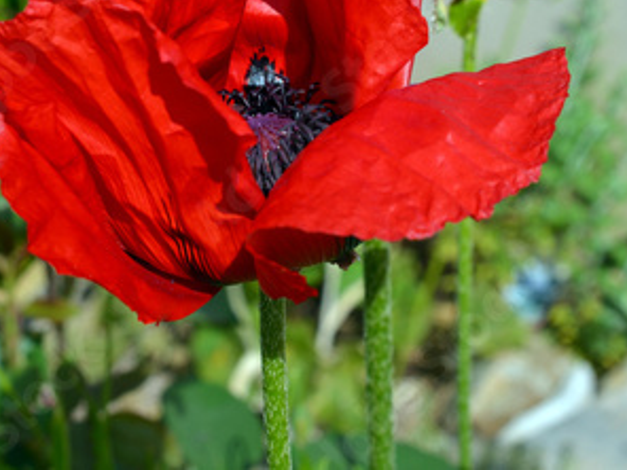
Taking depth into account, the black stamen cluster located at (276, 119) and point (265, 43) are 22 millimetres apart.
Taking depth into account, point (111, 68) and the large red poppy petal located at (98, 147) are 18 millimetres apart.
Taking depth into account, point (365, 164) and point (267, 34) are 76 millimetres apart.
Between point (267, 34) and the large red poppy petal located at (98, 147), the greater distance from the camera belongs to point (267, 34).
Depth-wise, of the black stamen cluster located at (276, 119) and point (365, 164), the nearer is point (365, 164).
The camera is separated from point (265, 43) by 395 millimetres.
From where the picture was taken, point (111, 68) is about 329 millimetres away.
